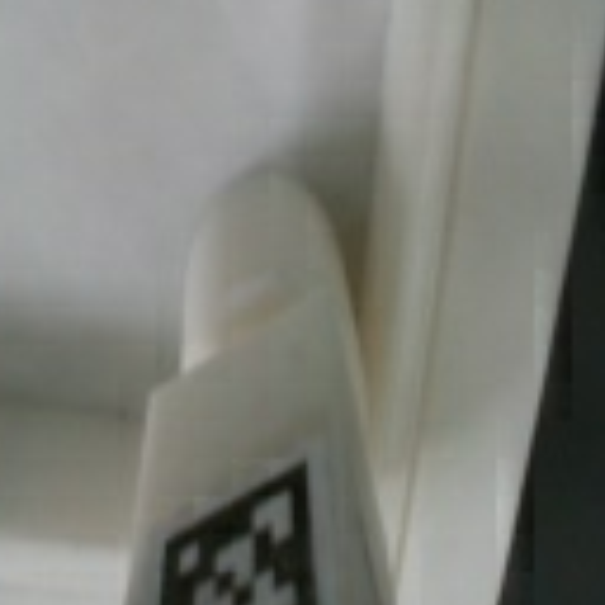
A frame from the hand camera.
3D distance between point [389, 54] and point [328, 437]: 57mm
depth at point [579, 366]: 166mm
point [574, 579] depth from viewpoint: 183mm
